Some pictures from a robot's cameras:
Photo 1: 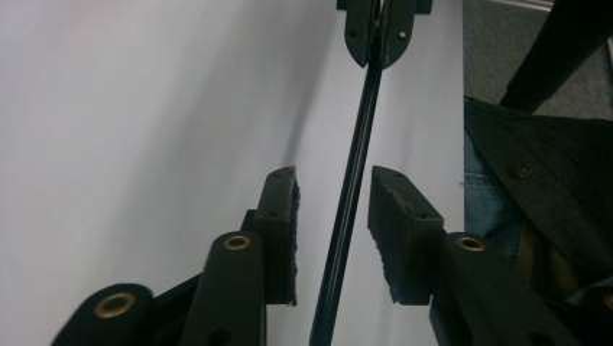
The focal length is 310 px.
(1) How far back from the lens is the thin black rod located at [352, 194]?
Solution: That's 9.7 cm.
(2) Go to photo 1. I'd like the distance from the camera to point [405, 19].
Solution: I'd estimate 8.8 cm.
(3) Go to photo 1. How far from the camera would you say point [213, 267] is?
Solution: 6.3 cm, roughly.
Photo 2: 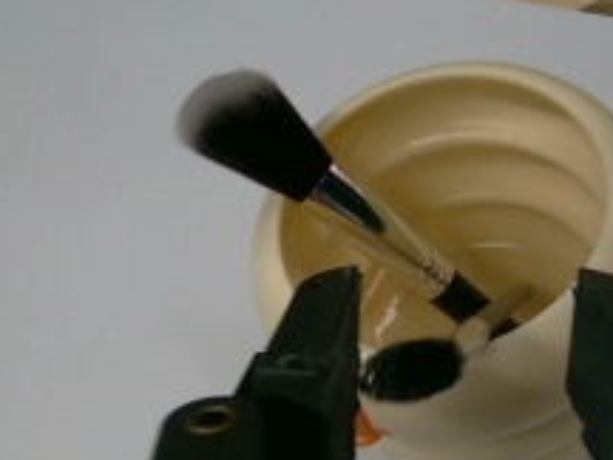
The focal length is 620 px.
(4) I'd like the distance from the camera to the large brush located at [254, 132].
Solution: Roughly 14.8 cm from the viewpoint.
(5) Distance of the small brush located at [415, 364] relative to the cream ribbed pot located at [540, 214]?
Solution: About 9.1 cm, straight-line.
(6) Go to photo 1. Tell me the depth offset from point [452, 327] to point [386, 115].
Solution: Point [386, 115] is farther by 14.4 cm.
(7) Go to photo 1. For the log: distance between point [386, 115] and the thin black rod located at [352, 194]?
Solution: Roughly 12.4 cm in a straight line.
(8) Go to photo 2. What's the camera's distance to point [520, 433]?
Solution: I'd estimate 13.0 cm.
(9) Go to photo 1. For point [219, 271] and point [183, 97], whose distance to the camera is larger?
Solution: My answer is point [183, 97].
